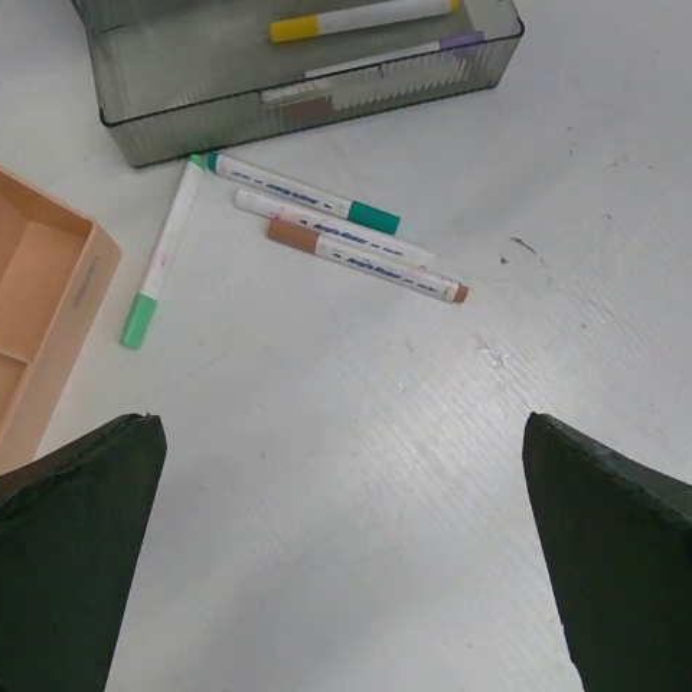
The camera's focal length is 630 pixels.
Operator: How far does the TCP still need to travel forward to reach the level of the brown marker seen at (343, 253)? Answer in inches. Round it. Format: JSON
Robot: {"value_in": 8}
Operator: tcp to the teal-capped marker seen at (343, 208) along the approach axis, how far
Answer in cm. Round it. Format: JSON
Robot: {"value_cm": 22}
